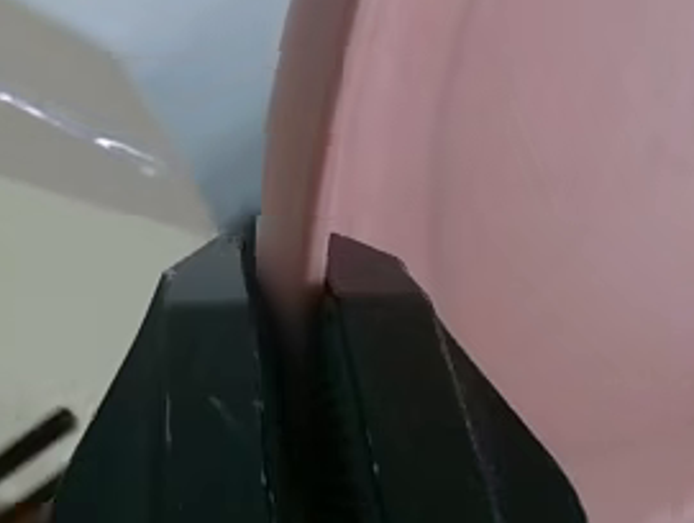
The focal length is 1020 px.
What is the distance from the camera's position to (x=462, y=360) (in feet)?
0.256

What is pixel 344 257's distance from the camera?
87 mm

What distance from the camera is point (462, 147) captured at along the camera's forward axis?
125mm

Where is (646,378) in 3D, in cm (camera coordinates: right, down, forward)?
(4.9, 1.9, 17.9)

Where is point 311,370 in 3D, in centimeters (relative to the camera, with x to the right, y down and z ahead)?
(-0.3, 0.9, 8.2)

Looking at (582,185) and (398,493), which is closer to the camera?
(398,493)

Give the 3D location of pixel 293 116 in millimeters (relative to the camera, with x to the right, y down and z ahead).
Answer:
(-4, -12, 80)

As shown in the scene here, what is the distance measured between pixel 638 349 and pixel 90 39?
0.674 m

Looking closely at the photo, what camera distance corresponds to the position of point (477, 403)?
7.5cm

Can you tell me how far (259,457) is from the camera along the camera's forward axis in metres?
0.067

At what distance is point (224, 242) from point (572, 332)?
0.080m

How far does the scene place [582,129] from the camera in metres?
0.141

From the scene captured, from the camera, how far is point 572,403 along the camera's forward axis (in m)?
0.165

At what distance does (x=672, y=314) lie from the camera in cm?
17.8

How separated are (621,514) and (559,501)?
0.399 ft

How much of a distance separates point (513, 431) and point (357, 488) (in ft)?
0.041

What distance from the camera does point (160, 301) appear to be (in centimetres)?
8.1
